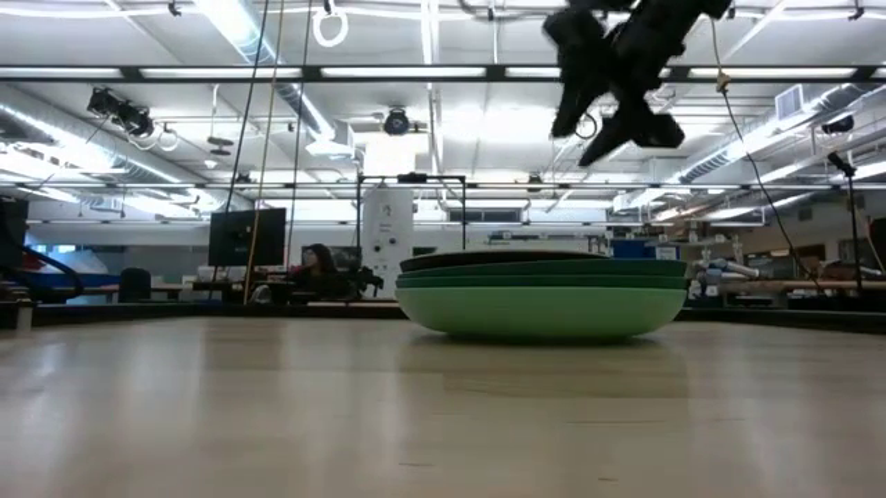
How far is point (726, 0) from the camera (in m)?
0.430
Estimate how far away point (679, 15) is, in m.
0.422
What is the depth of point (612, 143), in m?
0.441
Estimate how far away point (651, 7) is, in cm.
42.6
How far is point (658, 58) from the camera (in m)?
0.424
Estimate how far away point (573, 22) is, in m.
0.384
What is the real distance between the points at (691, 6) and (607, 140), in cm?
14.1
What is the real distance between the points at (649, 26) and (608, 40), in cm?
4.5
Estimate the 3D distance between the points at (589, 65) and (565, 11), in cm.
5.0
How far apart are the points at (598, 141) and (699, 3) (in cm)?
15.3
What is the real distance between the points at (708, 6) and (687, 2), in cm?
4.5
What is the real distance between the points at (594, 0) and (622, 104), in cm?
11.5
